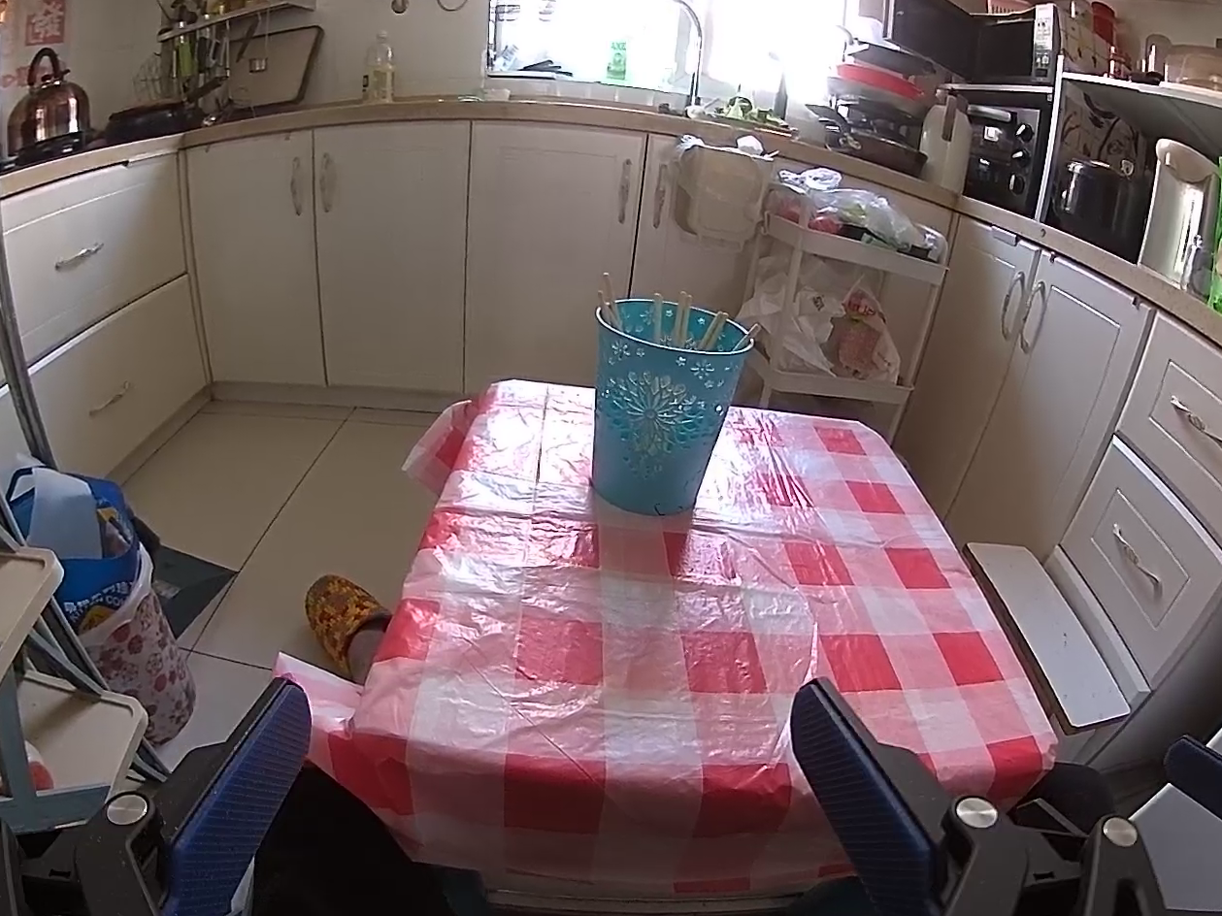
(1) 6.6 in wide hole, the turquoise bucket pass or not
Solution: yes
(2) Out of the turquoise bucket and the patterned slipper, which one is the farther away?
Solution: The patterned slipper, I'd say.
